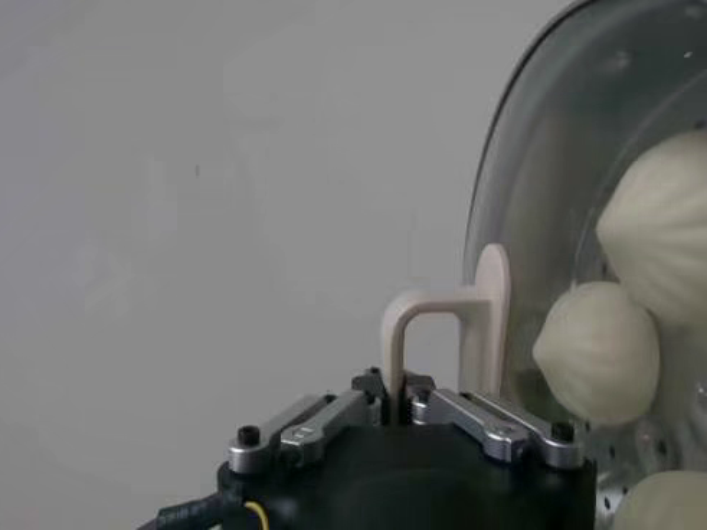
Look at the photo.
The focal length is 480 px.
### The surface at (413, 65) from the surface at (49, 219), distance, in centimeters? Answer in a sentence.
They're about 40.2 cm apart.

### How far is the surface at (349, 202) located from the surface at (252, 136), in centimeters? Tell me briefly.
Somewhere around 11.8 cm.

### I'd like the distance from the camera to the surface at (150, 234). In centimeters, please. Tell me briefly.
Roughly 49.3 cm.

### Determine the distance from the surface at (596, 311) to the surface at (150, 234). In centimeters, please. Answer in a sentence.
The distance is about 42.1 cm.

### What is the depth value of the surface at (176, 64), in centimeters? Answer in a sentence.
The depth is 48.1 cm.

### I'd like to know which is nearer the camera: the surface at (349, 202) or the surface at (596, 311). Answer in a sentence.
The closer one is the surface at (596, 311).

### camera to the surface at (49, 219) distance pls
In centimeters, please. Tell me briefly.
Approximately 49.2 cm.

